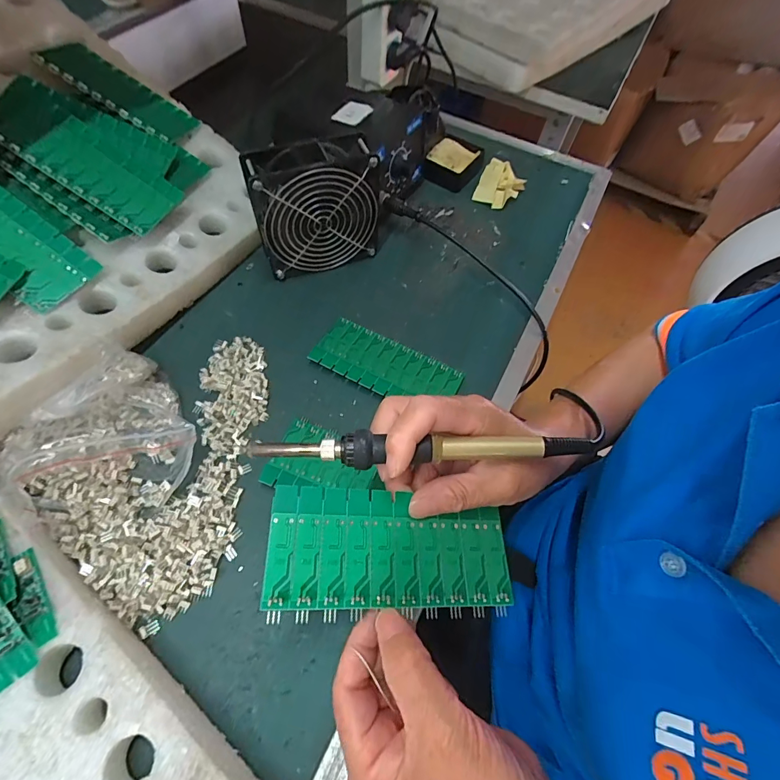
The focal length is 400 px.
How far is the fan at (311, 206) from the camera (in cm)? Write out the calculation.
Edge pixels: (255, 218), (382, 192)
True size ≈ 13.1 cm
Size in the image = sqrt((382 - 255)^2 + (218 - 192)^2) = 130 px
Depth = focal length * true size / size in the image = 400 * 13.1 / 130 = 40.3 cm
